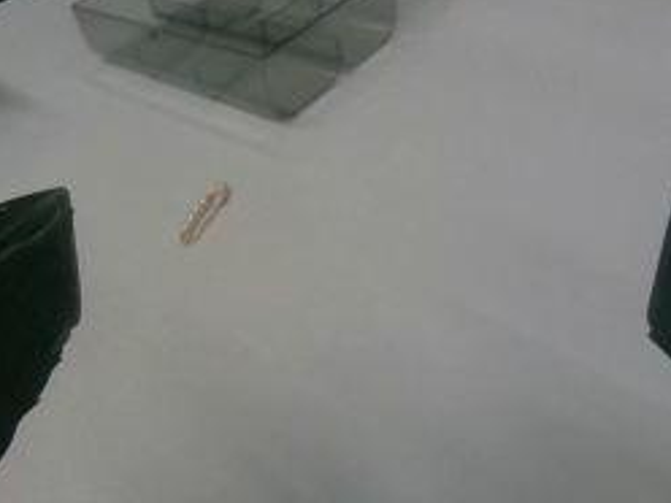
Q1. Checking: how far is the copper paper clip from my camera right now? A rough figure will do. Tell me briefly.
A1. About 11 inches from the camera.

